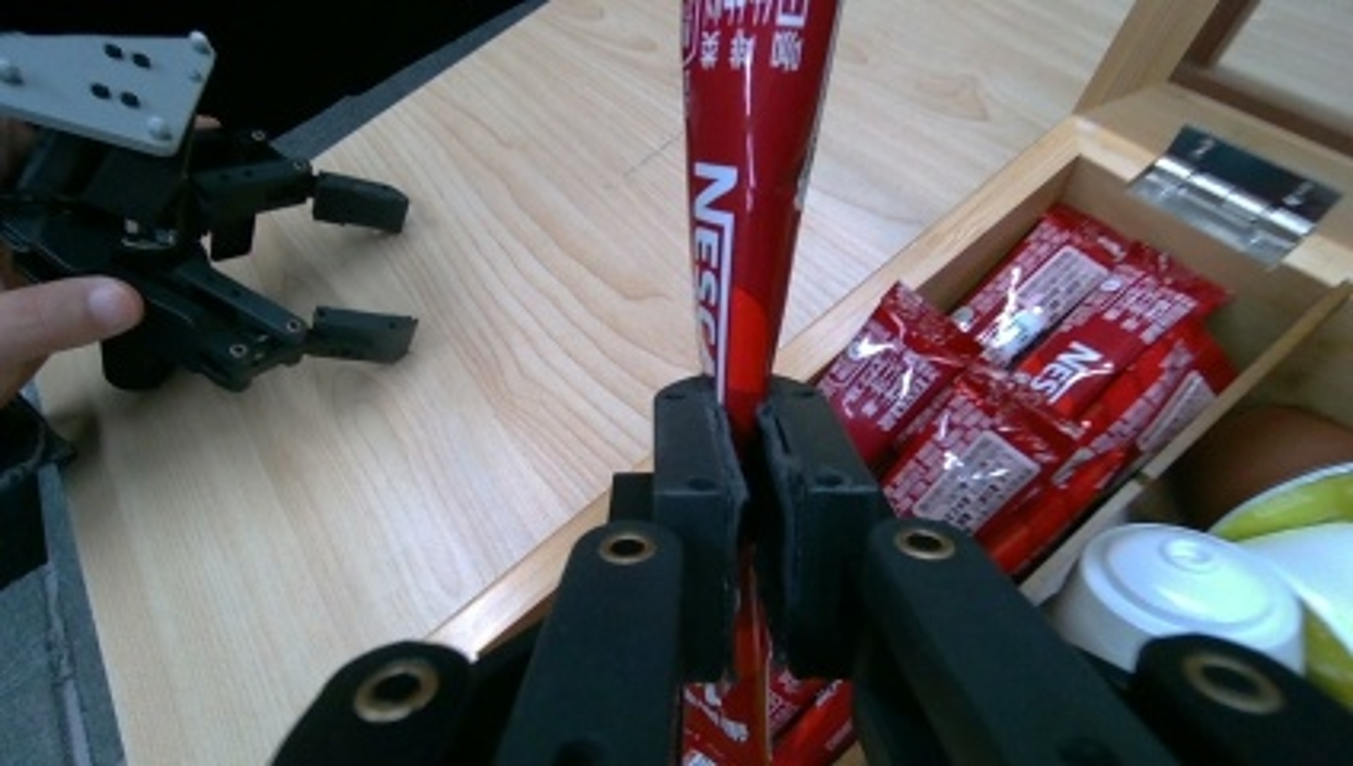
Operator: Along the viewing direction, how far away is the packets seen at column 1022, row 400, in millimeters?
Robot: 153mm
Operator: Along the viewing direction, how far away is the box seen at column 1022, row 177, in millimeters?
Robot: 191mm
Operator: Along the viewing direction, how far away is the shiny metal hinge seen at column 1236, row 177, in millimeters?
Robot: 174mm
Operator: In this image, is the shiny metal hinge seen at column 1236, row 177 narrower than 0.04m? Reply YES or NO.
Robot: YES
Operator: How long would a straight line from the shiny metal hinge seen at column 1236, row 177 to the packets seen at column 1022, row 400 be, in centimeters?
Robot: 8.8cm
